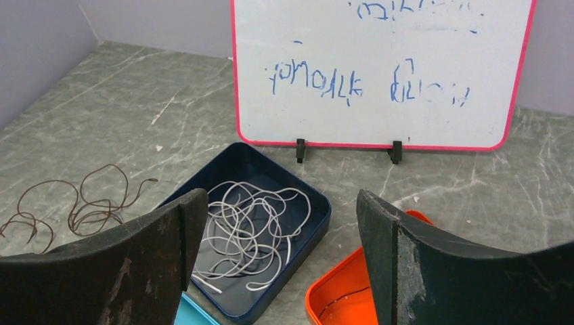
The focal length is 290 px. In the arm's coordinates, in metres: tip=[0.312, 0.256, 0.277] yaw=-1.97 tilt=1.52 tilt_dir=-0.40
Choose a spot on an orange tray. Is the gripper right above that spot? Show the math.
Orange tray: pixel (340, 304)
Going straight down, the gripper lands at: (296, 308)
Gap right in the image ≈ 0.054 m
Gap up in the image ≈ 0.003 m
Image right, in the arm's axes = (cos(yaw), sin(yaw)) = (cos(-1.97), sin(-1.97)) = (-0.389, -0.921)
Image up, in the arm's axes = (-sin(yaw), cos(yaw)) = (0.921, -0.389)
Move = gap right × image right + gap up × image up = 0.054 × (-0.389, -0.921) + 0.003 × (0.921, -0.389) = (-0.018, -0.051) m
New position = tip + move = (0.312, 0.256) + (-0.018, -0.051) = (0.294, 0.205) m
Length of the move = √((-0.018)² + (-0.051)²) = 0.054 m
Lined up (within 0.02 m)? 0.054 ≥ 0.02, so no
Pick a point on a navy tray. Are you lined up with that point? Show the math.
Navy tray: pixel (239, 165)
Going straight down, the gripper lands at: (296, 308)
Gap right in the image ≈ -0.091 m
Gap up in the image ≈ 0.212 m
Image right, in the arm's axes = (cos(yaw), sin(yaw)) = (cos(-1.97), sin(-1.97)) = (-0.389, -0.921)
Image up, in the arm's axes = (-sin(yaw), cos(yaw)) = (0.921, -0.389)
Move = gap right × image right + gap up × image up = -0.091 × (-0.389, -0.921) + 0.212 × (0.921, -0.389) = (0.231, 0.001) m
New position = tip + move = (0.312, 0.256) + (0.231, 0.001) = (0.543, 0.257) m
Length of the move = √(0.231² + 0.001²) = 0.231 m
Lined up (within 0.02 m)? 0.231 ≥ 0.02, so no
